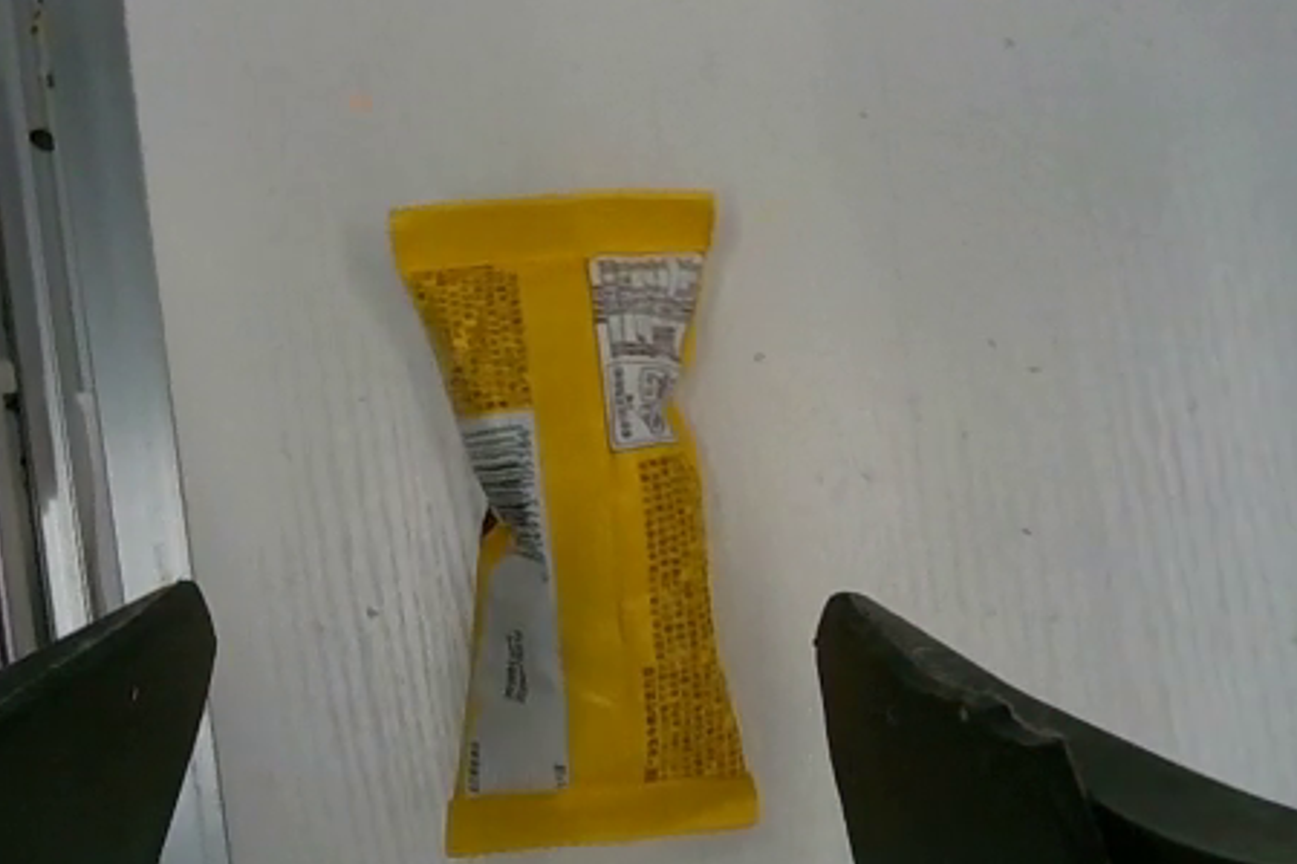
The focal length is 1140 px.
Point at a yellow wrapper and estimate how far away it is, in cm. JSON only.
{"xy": [553, 301], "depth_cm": 22.4}
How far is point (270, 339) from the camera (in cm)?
25.8
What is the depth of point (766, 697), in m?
0.245
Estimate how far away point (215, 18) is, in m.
0.261
